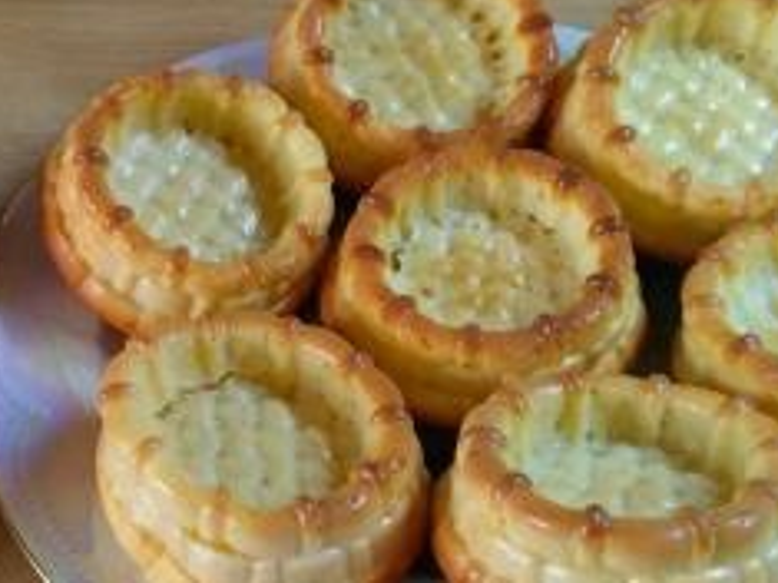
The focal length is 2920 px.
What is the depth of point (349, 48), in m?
0.809
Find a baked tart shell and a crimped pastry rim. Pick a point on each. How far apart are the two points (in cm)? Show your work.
Baked tart shell: pixel (488, 349), depth ≈ 72.2 cm
Crimped pastry rim: pixel (597, 518), depth ≈ 67.3 cm
Offset across the image ≈ 4.2 cm
Depth offset = 72.2 − 67.3 = 4.9 cm
Total distance = √(offset across the image² + depth offset²) = √(4.2² + 4.9²) = 6.5 cm
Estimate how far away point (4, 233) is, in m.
0.800
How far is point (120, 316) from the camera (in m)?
0.762
